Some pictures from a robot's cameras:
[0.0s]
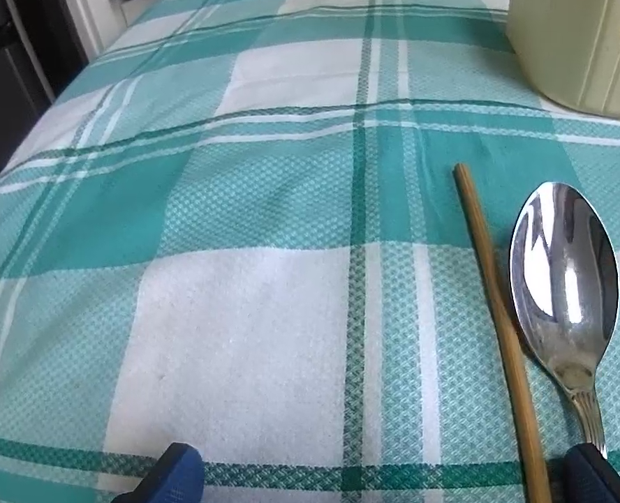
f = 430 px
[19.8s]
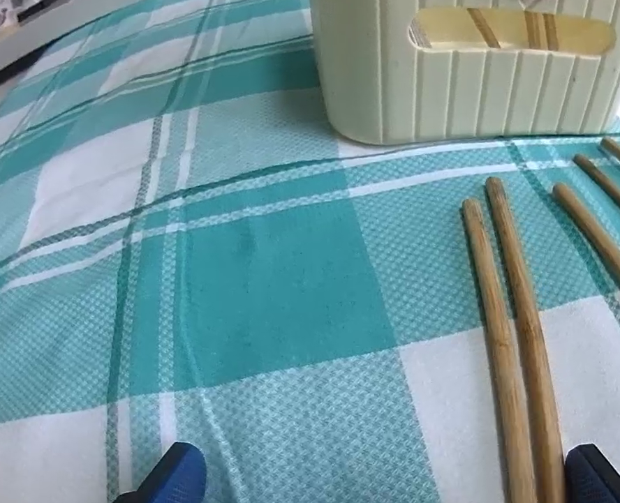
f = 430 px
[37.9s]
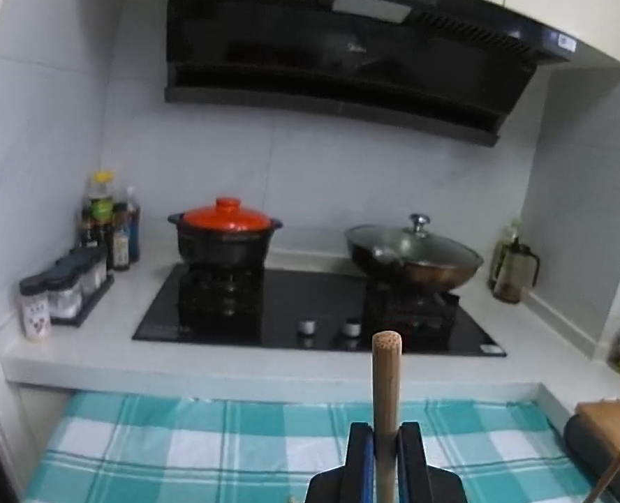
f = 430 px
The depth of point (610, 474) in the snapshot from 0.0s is 2.8 in.
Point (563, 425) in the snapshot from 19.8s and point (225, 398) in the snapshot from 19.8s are 4.0 in apart.
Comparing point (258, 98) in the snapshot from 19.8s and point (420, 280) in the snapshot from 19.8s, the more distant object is point (258, 98) in the snapshot from 19.8s.
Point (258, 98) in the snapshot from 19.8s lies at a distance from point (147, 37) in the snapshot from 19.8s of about 9.8 in.
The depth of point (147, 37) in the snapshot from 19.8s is 15.5 in.
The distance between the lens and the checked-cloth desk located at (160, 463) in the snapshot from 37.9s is 20.6 in.
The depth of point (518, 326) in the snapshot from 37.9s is 38.9 in.
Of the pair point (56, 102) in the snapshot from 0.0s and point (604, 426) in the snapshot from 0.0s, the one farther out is point (56, 102) in the snapshot from 0.0s.
